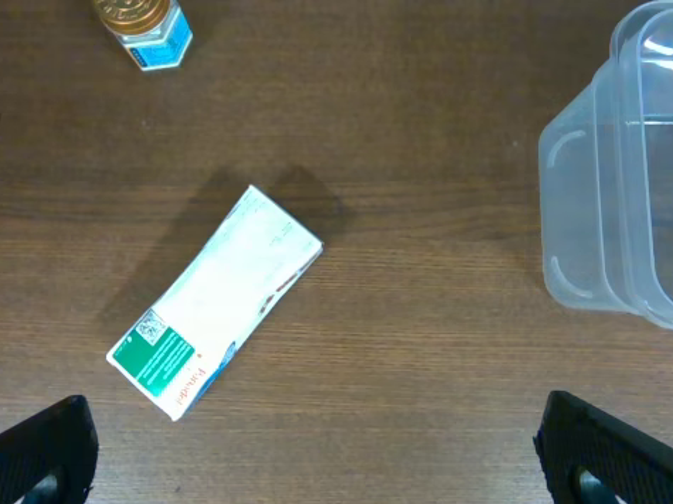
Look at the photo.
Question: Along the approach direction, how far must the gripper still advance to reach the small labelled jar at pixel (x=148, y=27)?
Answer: 8.2 in.

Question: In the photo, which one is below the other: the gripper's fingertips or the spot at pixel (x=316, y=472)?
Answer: The spot at pixel (x=316, y=472).

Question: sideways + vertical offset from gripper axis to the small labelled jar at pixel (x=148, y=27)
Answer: 3.7 in left; 2.9 in up.

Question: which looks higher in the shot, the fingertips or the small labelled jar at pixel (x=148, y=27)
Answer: The small labelled jar at pixel (x=148, y=27).

